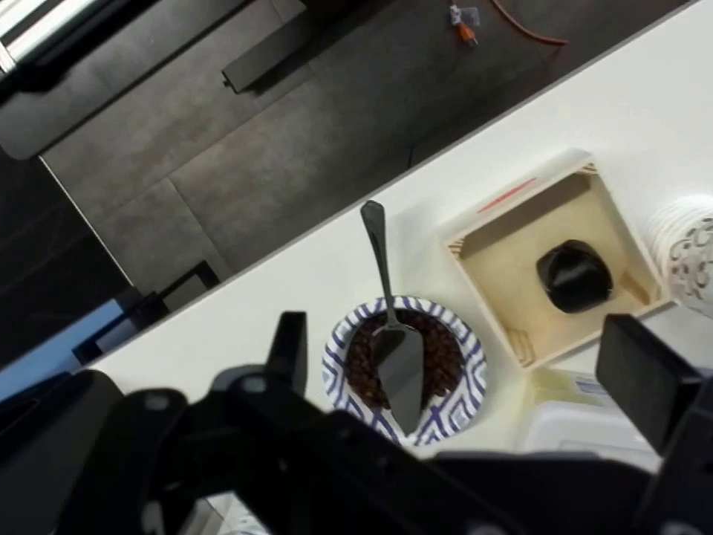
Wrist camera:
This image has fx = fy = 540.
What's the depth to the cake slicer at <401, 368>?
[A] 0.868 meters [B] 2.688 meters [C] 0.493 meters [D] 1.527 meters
C
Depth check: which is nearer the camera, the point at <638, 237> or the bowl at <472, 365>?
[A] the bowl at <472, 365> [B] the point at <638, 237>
B
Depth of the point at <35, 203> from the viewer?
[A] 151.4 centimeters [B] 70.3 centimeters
A
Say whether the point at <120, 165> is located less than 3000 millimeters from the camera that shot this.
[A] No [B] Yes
B
